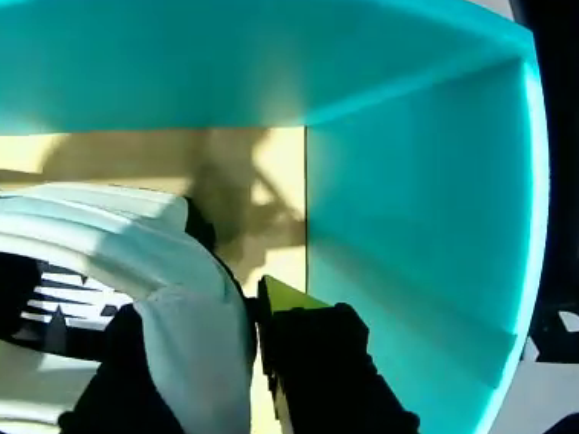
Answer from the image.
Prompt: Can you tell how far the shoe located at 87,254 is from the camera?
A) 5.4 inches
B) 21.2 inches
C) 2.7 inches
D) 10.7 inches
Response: C

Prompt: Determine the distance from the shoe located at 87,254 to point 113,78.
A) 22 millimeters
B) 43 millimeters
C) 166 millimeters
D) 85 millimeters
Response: B

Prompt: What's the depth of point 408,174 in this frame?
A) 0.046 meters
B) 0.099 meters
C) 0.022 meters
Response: B

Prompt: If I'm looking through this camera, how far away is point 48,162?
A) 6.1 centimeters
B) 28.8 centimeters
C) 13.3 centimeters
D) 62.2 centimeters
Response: C

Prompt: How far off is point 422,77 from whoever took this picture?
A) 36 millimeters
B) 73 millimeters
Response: B

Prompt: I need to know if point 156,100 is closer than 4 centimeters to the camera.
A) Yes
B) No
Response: B

